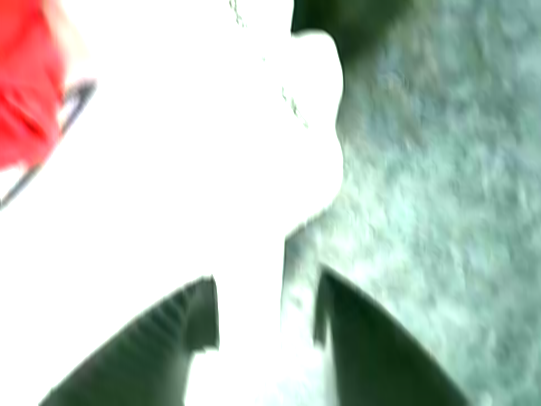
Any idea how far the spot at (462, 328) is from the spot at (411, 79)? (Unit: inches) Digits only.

4.2

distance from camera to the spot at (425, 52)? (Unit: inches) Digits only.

7.1

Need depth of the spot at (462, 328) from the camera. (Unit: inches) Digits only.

8.5

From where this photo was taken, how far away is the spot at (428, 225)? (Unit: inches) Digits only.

7.9

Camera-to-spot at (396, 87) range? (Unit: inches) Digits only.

7.2

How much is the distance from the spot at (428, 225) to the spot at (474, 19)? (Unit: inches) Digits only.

3.0

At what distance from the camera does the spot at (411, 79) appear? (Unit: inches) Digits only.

7.2

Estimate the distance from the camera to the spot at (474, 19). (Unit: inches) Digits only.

7.0

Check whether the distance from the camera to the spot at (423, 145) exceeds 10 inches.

No.

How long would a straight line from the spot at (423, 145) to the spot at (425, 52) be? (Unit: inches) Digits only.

1.3

